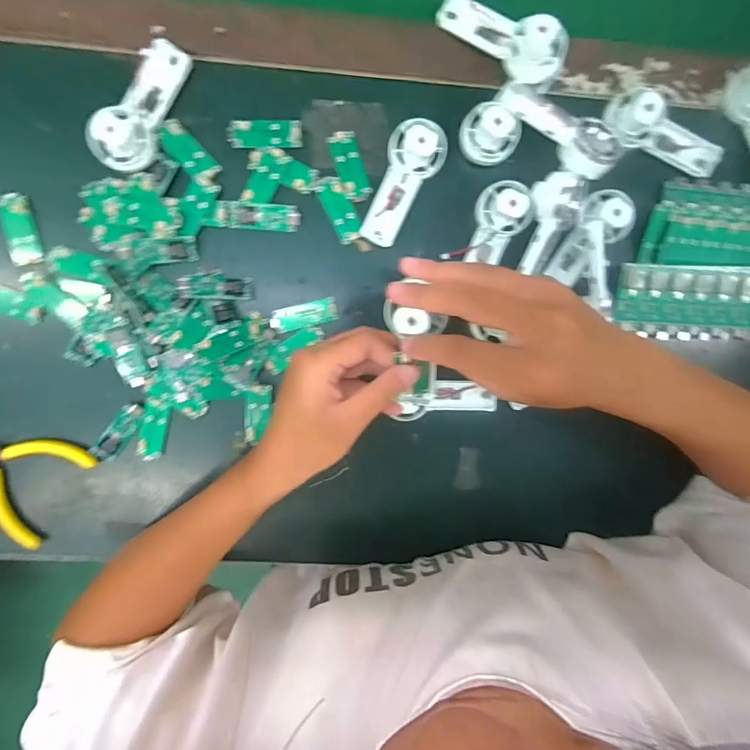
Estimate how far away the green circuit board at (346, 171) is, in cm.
32.9
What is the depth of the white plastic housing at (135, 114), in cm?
30.6
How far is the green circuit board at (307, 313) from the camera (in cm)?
34.7
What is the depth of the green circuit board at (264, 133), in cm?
32.4
